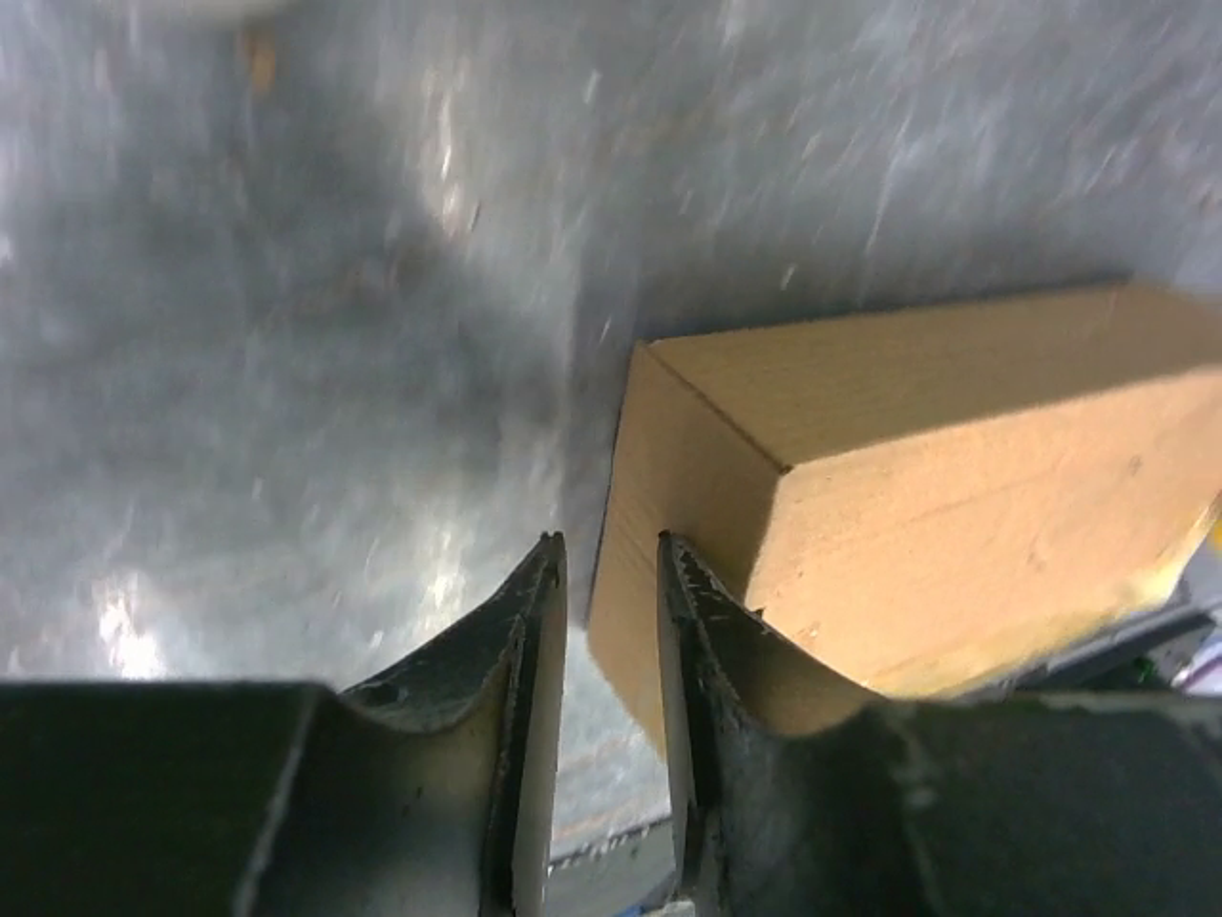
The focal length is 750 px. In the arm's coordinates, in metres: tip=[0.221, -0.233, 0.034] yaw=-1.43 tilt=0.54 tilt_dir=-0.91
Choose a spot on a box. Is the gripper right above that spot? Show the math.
Box: at (917, 516)
Where the gripper would land: (557, 487)
Error right in the picture: about 0.054 m
Error up in the picture: about 0.009 m, after correcting for the viewing angle (in raw pixels, the point is below the landing spot)
Picture right, in the arm's axes = (cos(yaw), sin(yaw)) = (cos(-1.43), sin(-1.43)) = (0.140, -0.990)
Picture up, in the arm's axes = (-sin(yaw), cos(yaw)) = (0.990, 0.140)
Move = error right * picture right + error up * picture up = 0.054 * (0.140, -0.990) + 0.009 * (0.990, 0.140) = (0.016, -0.052) m
New position = tip + move = (0.221, -0.233) + (0.016, -0.052) = (0.237, -0.285) m
Length of the move = sqrt(0.016^2 + (-0.052)^2) = 0.054 m
Lined up (within 0.02 m)? 0.054 >= 0.02, so no
